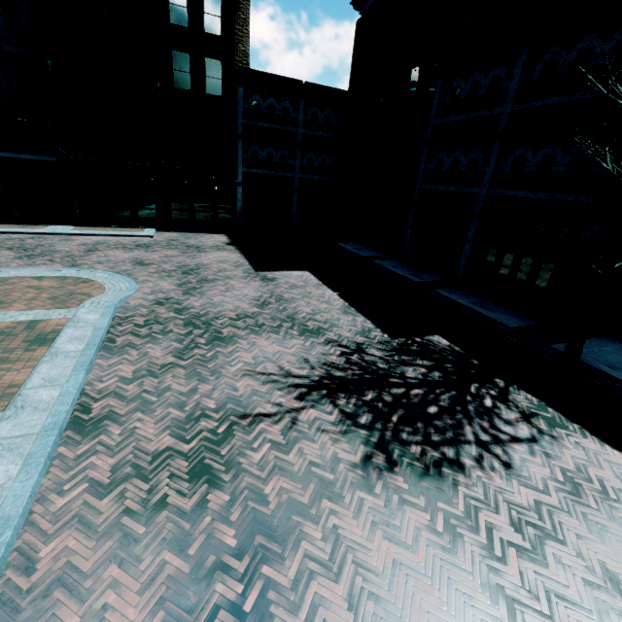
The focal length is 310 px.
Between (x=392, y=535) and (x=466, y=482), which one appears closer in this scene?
(x=392, y=535)

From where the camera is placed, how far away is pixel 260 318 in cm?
956

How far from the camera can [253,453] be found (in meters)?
4.89

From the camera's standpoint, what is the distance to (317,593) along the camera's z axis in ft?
10.9

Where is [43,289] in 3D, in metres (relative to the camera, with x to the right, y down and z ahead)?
(-8.41, -0.69, 9.77)

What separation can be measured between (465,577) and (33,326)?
988 cm

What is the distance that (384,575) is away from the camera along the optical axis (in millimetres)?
3516

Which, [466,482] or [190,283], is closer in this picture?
[466,482]

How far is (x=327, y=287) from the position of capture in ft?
42.7

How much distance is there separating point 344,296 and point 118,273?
889 cm

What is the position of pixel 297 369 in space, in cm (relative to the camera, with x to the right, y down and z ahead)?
(-30, 135, 716)

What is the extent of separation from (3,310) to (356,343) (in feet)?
31.0

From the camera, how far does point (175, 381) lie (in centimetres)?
636

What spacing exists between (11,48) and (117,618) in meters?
28.4

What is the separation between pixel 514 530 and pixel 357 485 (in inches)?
83.1

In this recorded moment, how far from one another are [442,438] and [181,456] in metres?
4.41

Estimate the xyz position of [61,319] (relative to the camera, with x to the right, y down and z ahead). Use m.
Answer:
(-6.48, 0.21, 8.08)

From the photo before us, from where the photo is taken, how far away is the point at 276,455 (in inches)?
193

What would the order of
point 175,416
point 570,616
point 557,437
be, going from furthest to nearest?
point 557,437
point 175,416
point 570,616

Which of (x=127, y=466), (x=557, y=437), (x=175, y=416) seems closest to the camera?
(x=127, y=466)

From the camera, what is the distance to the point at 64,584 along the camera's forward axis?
318cm

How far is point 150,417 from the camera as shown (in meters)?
5.39
